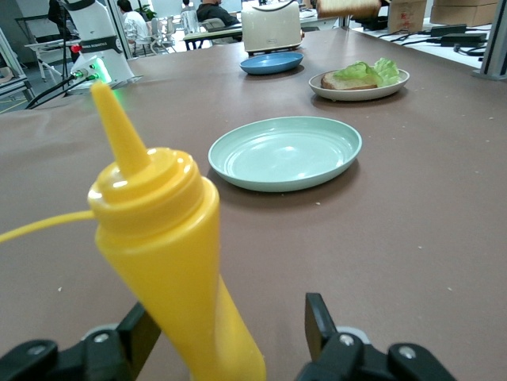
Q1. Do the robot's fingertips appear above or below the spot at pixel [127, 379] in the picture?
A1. above

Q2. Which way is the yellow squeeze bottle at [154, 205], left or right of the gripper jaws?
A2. left

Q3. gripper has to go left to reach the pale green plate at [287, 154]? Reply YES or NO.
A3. NO

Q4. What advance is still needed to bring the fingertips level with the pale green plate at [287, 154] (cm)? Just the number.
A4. 26.5

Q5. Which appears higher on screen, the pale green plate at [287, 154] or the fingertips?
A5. the pale green plate at [287, 154]

